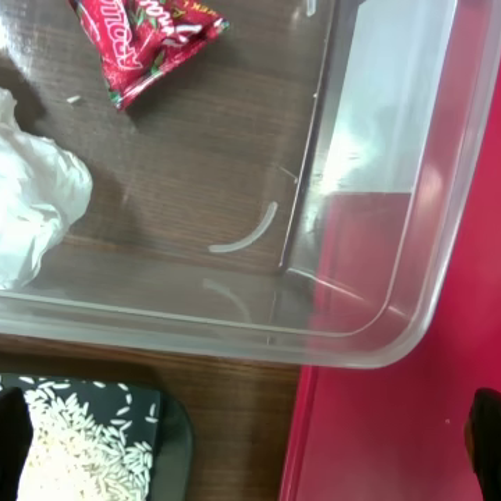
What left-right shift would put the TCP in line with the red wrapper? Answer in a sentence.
I'd say 3.9 cm to the left.

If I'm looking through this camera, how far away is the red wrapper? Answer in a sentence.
That's 17.0 cm.

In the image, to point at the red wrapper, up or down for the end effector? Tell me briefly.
Up, in the camera frame.

